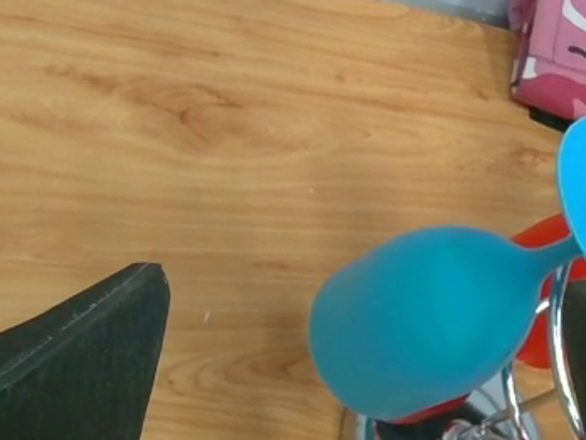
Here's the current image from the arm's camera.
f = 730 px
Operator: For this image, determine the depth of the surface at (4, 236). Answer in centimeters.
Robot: The depth is 41.1cm.
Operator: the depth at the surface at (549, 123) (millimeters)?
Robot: The depth is 671mm.
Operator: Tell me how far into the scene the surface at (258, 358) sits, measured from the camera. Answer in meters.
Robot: 0.441m or so.
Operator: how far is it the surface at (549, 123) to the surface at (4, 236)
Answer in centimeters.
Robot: 48.8cm or so.
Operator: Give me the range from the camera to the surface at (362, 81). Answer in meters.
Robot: About 0.586m from the camera.
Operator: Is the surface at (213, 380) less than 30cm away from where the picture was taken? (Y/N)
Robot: N
